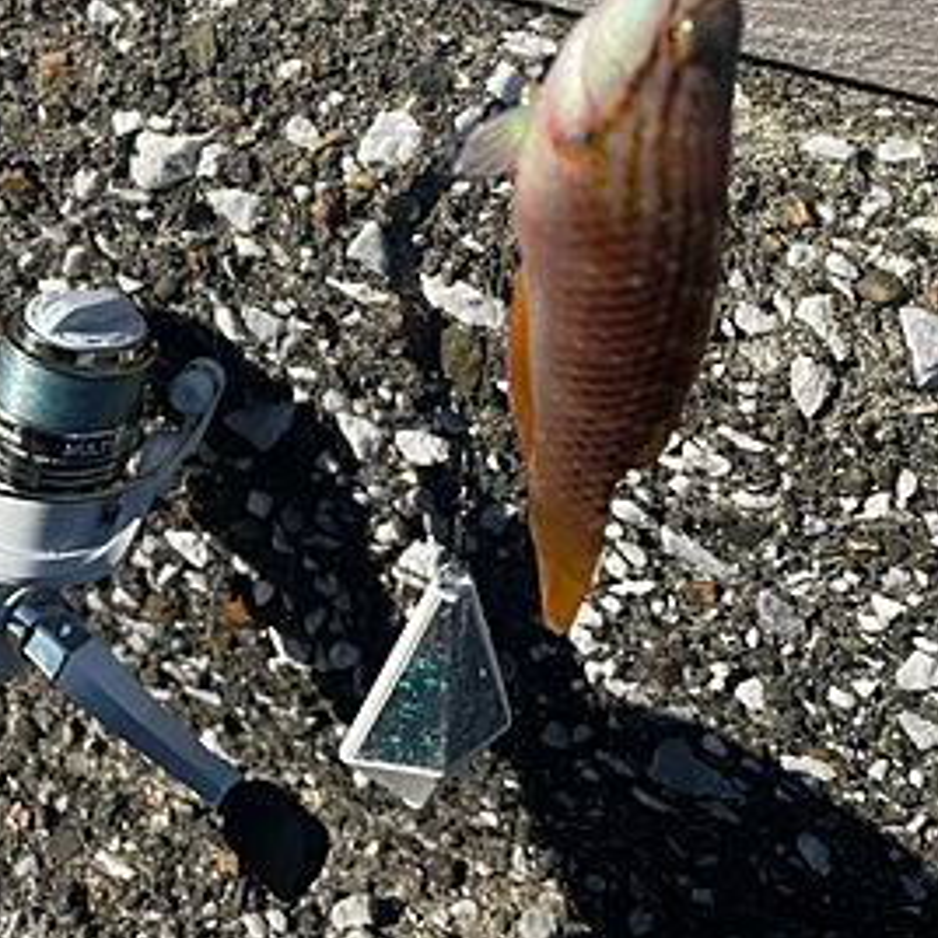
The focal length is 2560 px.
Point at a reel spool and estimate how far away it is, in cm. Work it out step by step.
Position in the image: (68, 393)
Edges: (29, 491), (110, 288)
Apparent span = √((110 - 29)² + (491 - 288)²) = 219 px
Real span ≈ 4.3 cm
Depth = focal length × real span / apparent span = 2560 × 4.3 / 219 = 50.3 cm
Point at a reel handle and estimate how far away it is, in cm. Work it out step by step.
Position in the image: (173, 747)
Edges: (12, 603), (316, 876)
Apparent span = √((316 - 12)² + (876 - 603)²) = 409 px
Real span ≈ 7.9 cm
Depth = focal length × real span / apparent span = 2560 × 7.9 / 409 = 49.4 cm
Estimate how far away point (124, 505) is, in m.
0.522
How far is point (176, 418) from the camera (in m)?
0.534
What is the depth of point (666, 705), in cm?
52.1
